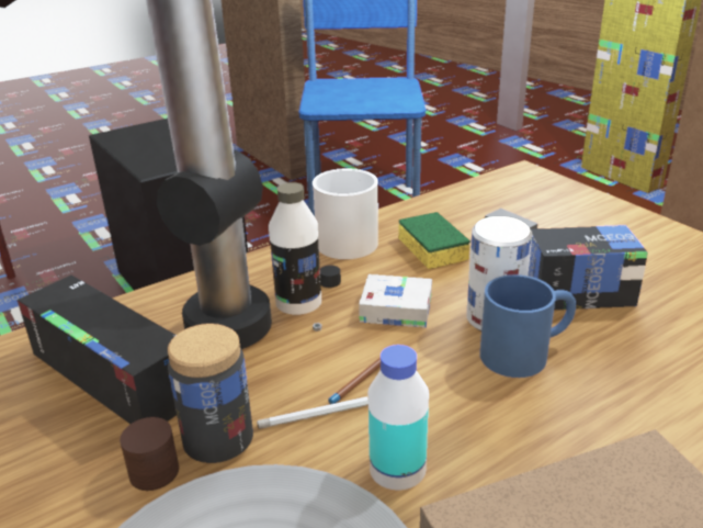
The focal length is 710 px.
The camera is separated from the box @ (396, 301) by 83.7 centimetres.
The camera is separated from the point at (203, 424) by 63.0 centimetres.
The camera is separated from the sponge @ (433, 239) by 95.6 centimetres.
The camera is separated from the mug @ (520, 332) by 72.3 centimetres.
